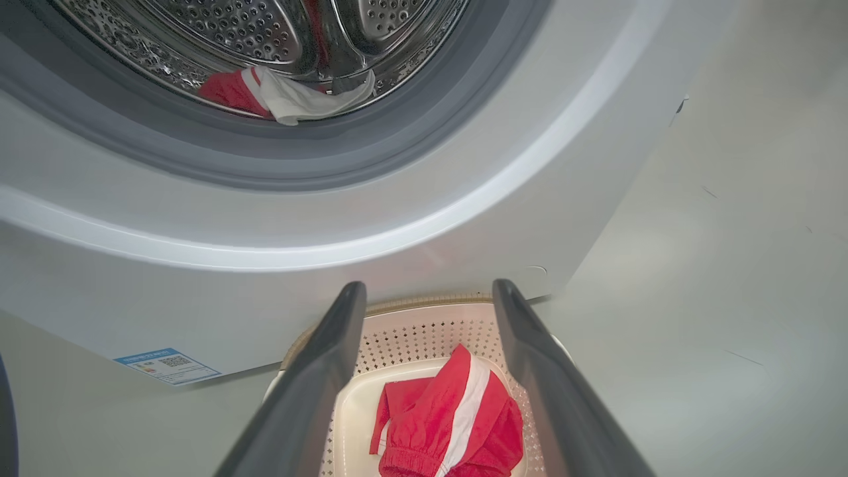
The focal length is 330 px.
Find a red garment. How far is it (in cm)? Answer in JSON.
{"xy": [448, 424], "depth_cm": 30.8}
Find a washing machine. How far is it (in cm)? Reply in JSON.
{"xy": [199, 216], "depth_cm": 24.1}
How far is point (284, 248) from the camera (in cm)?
28.0
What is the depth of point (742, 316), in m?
0.48
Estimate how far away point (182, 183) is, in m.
0.22
